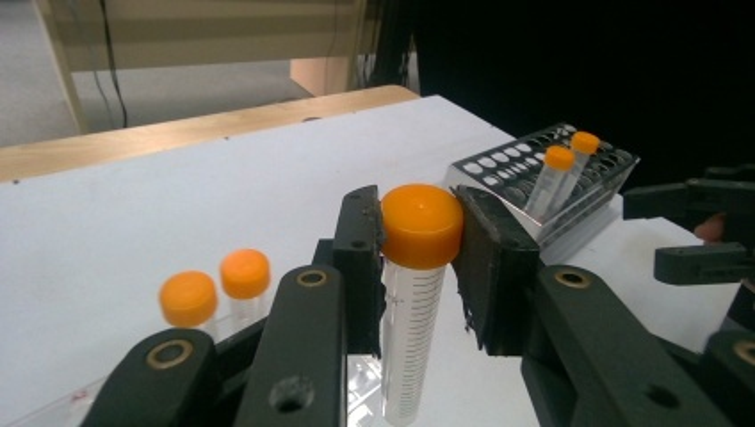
**Does the orange cap @ 244,265 come in wider than 3 centimetres? Return a boolean.**
false

**the spot where the orange cap @ 244,265 is: what camera-relative move (left/right, up/down, forward/back) gets the centrifuge tube @ 187,290 there? I need it in centimetres.**
1.7 centimetres to the right, then 0.8 centimetres up, then 1.6 centimetres forward

